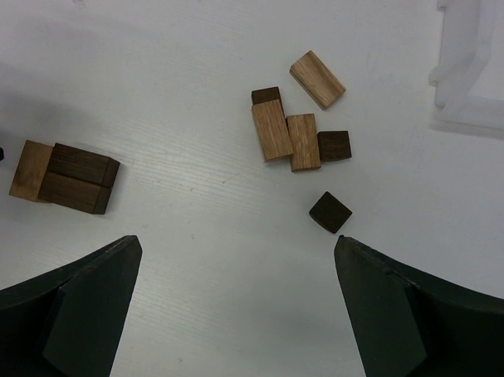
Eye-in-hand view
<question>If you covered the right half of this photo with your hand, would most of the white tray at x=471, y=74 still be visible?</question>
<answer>No.</answer>
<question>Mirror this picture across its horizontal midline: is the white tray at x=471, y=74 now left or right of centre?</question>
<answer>Right.</answer>
